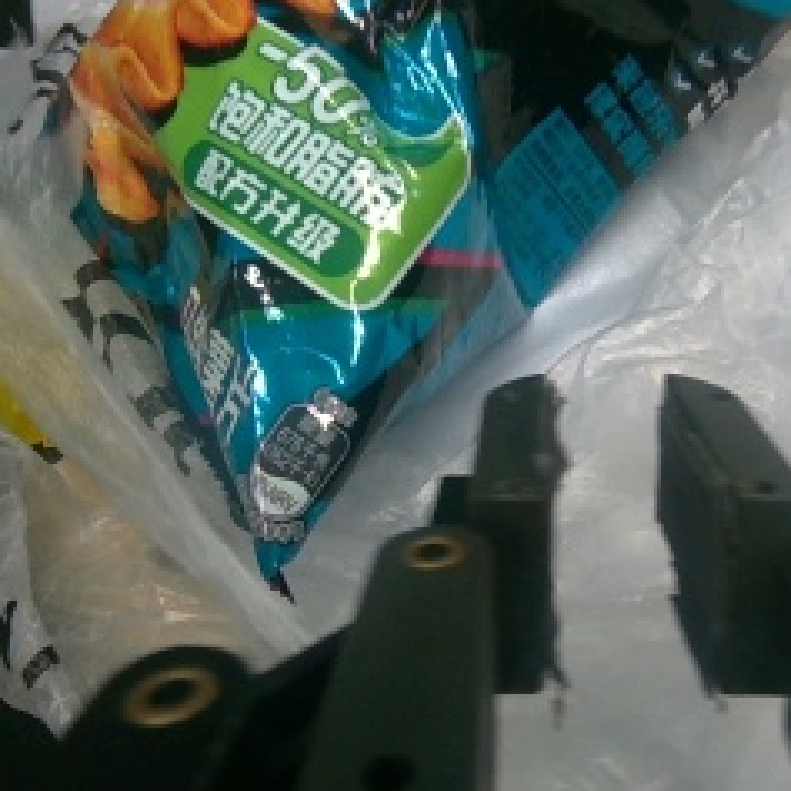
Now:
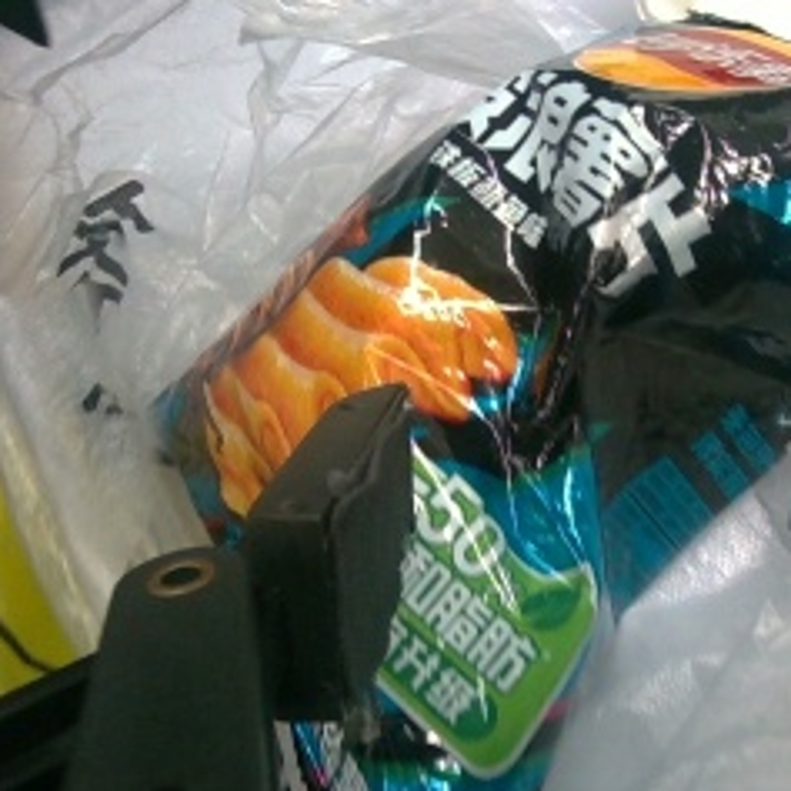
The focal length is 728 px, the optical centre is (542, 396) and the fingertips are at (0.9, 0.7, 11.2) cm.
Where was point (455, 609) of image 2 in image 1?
[315, 156]
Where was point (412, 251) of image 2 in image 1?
out of view
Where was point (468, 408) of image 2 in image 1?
[334, 5]
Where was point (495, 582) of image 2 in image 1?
[355, 126]
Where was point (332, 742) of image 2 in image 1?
[199, 322]
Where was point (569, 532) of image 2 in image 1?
[434, 84]
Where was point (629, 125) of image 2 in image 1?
out of view
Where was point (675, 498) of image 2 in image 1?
[574, 163]
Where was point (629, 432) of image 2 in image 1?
[510, 65]
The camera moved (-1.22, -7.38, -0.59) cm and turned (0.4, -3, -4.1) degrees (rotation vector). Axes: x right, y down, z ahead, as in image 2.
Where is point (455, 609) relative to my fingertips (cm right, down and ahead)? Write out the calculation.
Same point in image 1: (315, 156)
Lens distortion: small
With the camera's turn undone = (315, 156) rotated by (-0.4, 3, 4.1) degrees = (374, 151)
Shift in y = 151 - 609 = -458 px
Pixels from centre = 151 - 396 = -245 px
Depth = (focal length * move down - pixels from centre * move ahead) / shift = (728 * (-7.38) - (-245) * (-0.59)) / (-458) = (-5372.64 - 144.55) / (-458) = -5517.19 / (-458) = 12.0 cm
Right of the camera = (x - centre x) * depth / focal length = (455 - 542) * 12.0 / 728 = -1.4 cm
Down from the camera = (y - centre y) * depth / focal length = (609 - 396) * 12.0 / 728 = 3.5 cm
From the fingertips = (right, down, depth) - fingertips = (-1.4, 3.5, 12.0) - (0.9, 0.7, 11.2) = (-2.3, 2.8, 0.8) cm
Would closing now pinch that exact spot? no
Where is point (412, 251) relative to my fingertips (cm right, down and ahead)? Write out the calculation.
Same point in image 1: out of view, so can't triangulate
Depth: about 14.2 cm
Right of the camera = (x - centre x) * depth / focal length = (412 - 542) * 14.2 / 728 = -2.5 cm
Down from the camera = (y - centre y) * depth / focal length = (251 - 396) * 14.2 / 728 = -2.8 cm
From the fingertips = (right, down, depth) - fingertips = (-2.5, -2.8, 14.2) - (0.9, 0.7, 11.2) = (-3.4, -3.5, 3.0) cm
Would closing now pinch that exact spot? no
